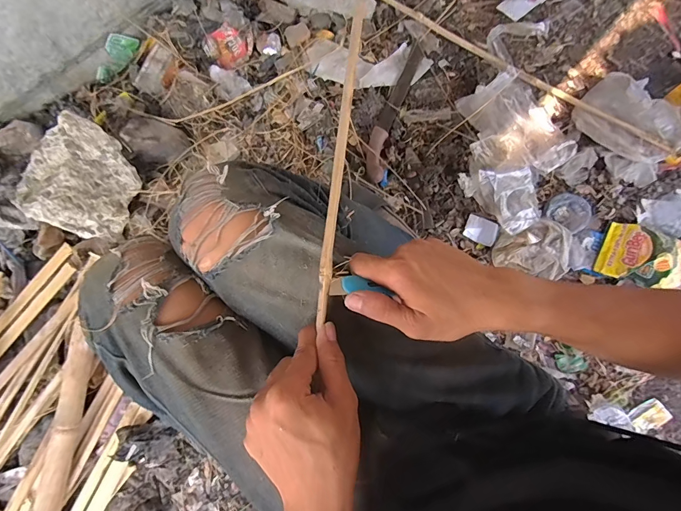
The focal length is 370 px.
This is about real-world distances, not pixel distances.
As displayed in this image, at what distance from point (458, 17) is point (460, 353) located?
905 millimetres

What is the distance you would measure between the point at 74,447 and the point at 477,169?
94.2 cm

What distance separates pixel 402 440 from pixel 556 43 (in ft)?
3.12

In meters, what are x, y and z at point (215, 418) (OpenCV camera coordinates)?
(-0.113, 0.150, 0.335)

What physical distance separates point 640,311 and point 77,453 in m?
0.88

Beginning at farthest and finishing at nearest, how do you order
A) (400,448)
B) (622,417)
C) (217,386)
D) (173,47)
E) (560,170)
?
1. (173,47)
2. (560,170)
3. (622,417)
4. (400,448)
5. (217,386)

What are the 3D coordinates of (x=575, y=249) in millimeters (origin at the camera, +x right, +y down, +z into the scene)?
(509, -12, 786)

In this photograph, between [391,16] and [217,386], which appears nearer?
[217,386]

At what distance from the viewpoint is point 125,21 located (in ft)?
2.75

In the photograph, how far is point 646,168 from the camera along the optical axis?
31.00 inches

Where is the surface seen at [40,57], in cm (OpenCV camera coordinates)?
(-62.6, -41.3, 79.5)

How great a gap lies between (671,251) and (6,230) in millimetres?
1365

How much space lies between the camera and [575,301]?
318 millimetres

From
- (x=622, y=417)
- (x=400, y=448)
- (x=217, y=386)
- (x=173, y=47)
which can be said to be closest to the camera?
(x=217, y=386)

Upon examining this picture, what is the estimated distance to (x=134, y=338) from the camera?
0.33m

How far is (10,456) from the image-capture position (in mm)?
686

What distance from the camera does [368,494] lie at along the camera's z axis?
1.217 feet

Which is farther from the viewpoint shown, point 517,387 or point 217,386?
point 517,387

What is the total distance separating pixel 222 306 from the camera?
36.1 centimetres

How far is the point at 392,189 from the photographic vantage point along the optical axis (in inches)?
32.74

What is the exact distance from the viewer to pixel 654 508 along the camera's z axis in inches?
8.74

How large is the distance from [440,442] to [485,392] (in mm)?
68

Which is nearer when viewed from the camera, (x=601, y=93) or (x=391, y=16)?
(x=601, y=93)
